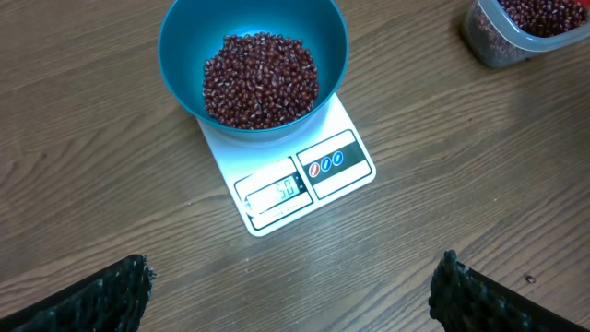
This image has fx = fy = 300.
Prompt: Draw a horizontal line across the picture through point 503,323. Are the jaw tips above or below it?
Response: above

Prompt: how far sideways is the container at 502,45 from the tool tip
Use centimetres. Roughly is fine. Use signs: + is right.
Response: 23

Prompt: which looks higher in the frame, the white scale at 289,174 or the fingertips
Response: the white scale at 289,174

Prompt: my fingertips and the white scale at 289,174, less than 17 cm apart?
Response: no

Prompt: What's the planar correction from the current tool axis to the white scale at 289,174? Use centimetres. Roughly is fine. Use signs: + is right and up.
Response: -1, -8

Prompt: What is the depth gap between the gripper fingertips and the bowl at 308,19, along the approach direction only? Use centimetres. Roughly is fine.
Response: 27

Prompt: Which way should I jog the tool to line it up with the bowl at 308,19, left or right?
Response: right

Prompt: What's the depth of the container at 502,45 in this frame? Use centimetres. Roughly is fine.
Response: 33

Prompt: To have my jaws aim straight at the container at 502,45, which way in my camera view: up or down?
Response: up

